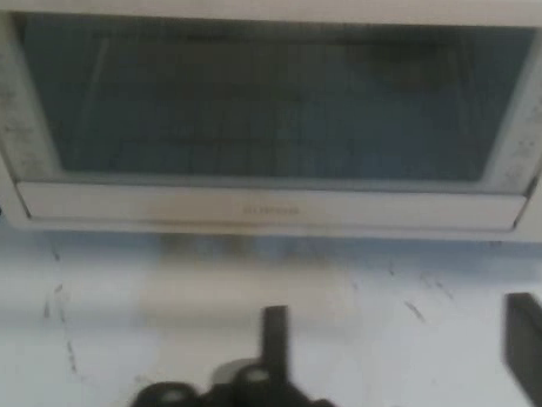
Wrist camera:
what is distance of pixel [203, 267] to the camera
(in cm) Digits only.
57.5
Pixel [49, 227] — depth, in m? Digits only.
0.576
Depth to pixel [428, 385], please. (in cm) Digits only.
51.2
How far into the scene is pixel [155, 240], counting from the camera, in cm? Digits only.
59.3
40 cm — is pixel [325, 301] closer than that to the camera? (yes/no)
No.
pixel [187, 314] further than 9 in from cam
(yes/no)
Yes.
